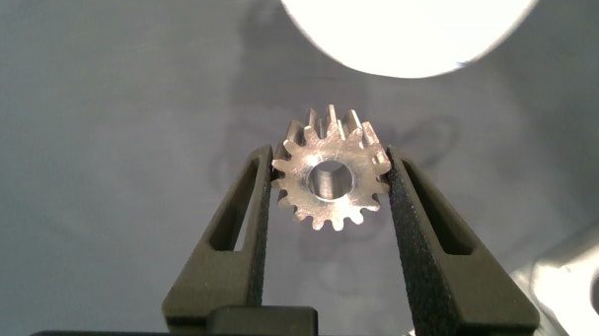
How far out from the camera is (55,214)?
0.22 m

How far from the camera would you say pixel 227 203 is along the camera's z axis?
90 mm

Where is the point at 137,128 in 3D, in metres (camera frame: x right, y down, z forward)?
(-0.101, -0.025, 0.198)

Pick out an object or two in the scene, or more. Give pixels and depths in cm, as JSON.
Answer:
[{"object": "white disc", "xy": [410, 29], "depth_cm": 18.0}, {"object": "smaller gear", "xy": [331, 181], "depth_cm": 12.3}]

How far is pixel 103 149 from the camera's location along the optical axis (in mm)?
202

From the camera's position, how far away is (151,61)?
0.601ft

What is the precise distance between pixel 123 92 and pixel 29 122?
0.06 m

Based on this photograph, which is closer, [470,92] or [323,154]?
[323,154]

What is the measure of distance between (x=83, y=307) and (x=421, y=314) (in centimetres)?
27.2

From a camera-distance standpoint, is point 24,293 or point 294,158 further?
point 24,293

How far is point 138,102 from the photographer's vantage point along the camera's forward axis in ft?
0.63

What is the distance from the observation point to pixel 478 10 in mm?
180

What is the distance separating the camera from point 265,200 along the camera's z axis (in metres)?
0.10

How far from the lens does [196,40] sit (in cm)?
18.0

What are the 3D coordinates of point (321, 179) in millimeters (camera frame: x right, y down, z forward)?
(8, 5, 122)

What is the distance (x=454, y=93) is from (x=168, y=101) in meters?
0.18

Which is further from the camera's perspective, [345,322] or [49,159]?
[345,322]

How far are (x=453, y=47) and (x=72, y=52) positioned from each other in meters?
0.22
